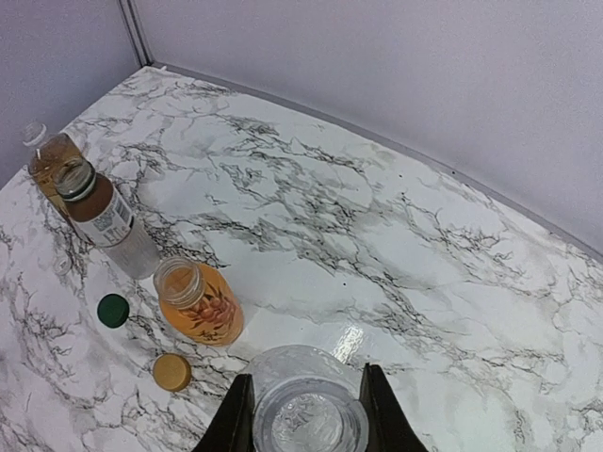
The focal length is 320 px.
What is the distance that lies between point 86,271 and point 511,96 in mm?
579

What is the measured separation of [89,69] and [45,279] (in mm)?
499

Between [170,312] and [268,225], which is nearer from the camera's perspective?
[170,312]

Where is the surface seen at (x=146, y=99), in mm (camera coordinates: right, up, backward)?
(-291, 246, -568)

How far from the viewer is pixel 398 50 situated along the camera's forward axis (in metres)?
0.362

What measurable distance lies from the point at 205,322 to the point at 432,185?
1.120 feet

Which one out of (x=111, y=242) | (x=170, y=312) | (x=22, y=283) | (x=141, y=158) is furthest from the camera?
(x=141, y=158)

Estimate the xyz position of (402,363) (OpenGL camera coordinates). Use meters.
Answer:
(0.110, -0.141, -0.295)

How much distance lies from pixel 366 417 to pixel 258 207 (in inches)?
13.60

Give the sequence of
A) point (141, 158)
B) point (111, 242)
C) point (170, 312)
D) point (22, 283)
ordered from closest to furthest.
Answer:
point (170, 312) < point (111, 242) < point (22, 283) < point (141, 158)

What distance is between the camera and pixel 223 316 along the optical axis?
10.37 inches

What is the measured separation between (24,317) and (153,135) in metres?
0.356

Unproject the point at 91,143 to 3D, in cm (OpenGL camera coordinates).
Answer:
(-37.0, 14.7, -50.7)

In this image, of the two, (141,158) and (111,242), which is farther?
(141,158)

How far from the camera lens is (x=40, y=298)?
341mm

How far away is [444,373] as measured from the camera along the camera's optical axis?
0.935 feet

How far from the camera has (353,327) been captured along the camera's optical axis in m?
0.320

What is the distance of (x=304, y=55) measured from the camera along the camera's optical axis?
453 mm

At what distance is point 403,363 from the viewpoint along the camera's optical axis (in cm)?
29.5

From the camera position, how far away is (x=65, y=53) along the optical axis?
1.666ft

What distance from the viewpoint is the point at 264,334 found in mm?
319

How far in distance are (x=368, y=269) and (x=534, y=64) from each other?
1.016 ft

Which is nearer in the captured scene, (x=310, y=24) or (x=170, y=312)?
(x=170, y=312)
